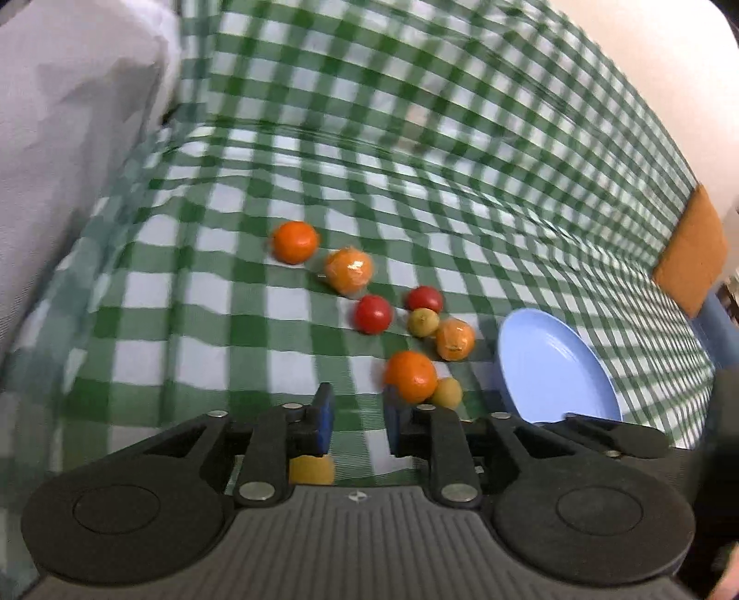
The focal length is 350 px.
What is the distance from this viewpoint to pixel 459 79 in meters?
0.441

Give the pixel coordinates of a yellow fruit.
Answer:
(312,470)

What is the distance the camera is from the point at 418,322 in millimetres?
296

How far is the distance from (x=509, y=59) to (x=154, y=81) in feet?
1.742

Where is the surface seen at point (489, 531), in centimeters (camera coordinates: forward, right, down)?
(4.8, 2.2, 3.9)

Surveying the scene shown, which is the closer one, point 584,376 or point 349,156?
point 584,376

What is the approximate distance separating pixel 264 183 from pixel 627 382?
1.896 feet

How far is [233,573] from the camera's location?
38 mm

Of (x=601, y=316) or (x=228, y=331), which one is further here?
(x=601, y=316)

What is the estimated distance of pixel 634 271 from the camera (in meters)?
0.755

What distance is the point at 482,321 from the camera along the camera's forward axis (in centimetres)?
35.3

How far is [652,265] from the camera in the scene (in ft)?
2.846

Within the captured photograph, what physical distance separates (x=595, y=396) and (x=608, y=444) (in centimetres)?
22.4

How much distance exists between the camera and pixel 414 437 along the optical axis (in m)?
0.099

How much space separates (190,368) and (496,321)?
30.4 cm

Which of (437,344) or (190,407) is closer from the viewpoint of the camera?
(190,407)

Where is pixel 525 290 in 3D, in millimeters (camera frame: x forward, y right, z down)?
(425, 221, -25)

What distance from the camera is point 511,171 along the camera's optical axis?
1.891ft
